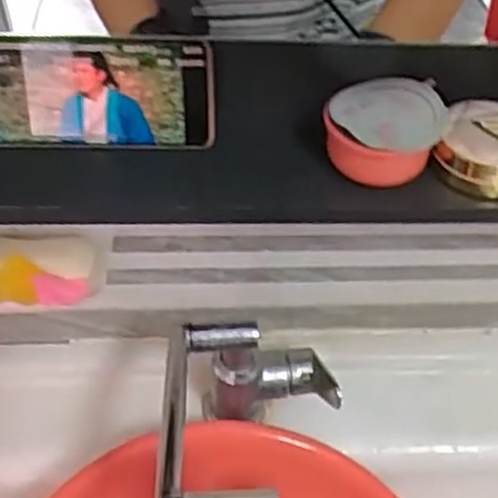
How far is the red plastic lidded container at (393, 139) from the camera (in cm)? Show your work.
Edges: (322, 122), (448, 122)
Actual span ≈ 8.5 cm
Span in the image = 448 - 322 = 126 px
Focal length ≈ 760 px
Depth = focal length · actual span / span in the image = 760 · 8.5 / 126 = 51.3 cm
